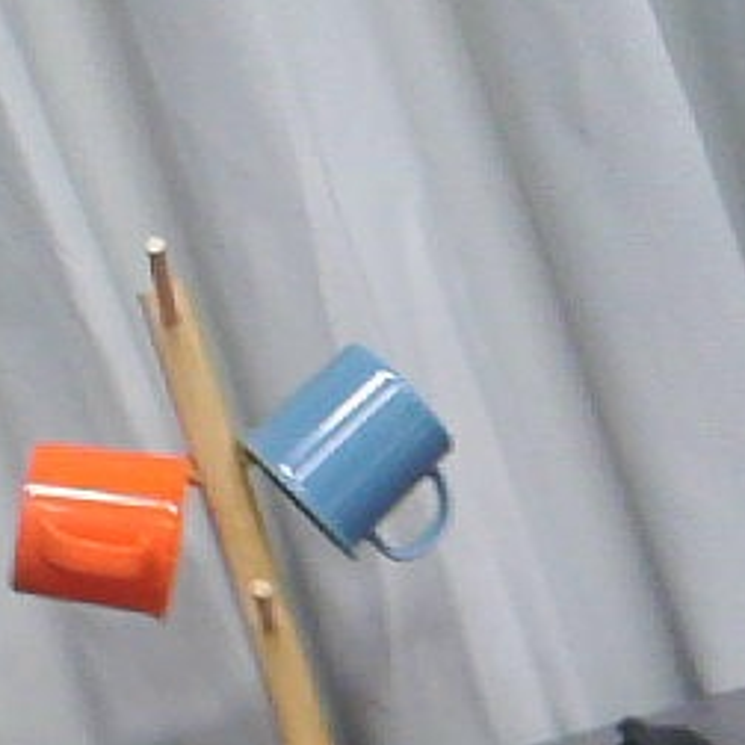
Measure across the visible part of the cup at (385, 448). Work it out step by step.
Actual size: about 7.4 cm
Edge pixels: (310, 519), (429, 408)
Size in pixels = sqrt((429 - 310)^2 + (519 - 408)^2) = 163 px
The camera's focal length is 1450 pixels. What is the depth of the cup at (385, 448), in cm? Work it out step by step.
Distance = focal length * actual size / size in pixels = 1450 * 7.4 / 163 = 65.8 cm
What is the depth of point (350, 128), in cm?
80.1
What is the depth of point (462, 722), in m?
0.825
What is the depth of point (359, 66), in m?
0.805
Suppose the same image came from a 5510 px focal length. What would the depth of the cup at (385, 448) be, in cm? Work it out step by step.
Distance = focal length * actual size / size in pixels = 5510 * 7.4 / 163 = 250.1 cm
